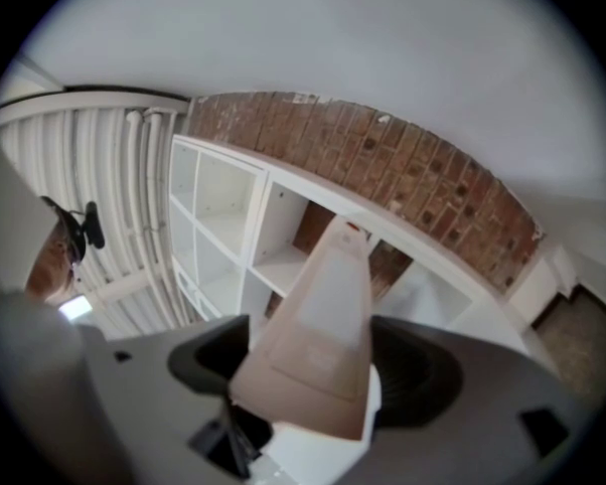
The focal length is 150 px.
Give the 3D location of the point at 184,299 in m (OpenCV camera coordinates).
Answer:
(-1.668, 0.795, 1.745)

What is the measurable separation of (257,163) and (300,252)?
357 millimetres

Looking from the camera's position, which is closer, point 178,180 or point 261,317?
point 178,180

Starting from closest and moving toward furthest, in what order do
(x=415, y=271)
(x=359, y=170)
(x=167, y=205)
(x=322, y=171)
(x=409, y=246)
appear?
(x=409, y=246), (x=415, y=271), (x=359, y=170), (x=322, y=171), (x=167, y=205)

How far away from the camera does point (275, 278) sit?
16.39 inches

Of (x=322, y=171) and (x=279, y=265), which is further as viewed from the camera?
(x=322, y=171)

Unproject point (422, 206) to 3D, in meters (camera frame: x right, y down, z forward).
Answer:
(0.391, -0.119, 0.416)

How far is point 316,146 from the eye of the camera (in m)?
0.52

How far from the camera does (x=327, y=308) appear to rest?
0.09m

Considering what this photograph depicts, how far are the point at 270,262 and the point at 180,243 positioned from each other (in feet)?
2.41

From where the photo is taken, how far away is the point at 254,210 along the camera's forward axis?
34.6 centimetres

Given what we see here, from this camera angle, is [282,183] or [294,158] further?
[294,158]

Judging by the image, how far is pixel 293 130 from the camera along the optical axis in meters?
0.54

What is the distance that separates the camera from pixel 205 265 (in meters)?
0.68

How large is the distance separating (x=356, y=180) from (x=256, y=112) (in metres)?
0.59

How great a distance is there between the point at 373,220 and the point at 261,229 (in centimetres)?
25.5

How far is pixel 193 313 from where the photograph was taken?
205.7 cm

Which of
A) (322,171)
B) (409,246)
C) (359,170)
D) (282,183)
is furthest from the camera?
(322,171)

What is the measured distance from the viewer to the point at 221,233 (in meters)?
0.50

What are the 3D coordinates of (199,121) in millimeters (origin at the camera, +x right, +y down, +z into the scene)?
(-741, -876, 796)

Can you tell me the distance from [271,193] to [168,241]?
1622 mm

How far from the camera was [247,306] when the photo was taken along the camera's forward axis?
596 mm

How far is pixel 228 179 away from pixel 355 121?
20.69 inches
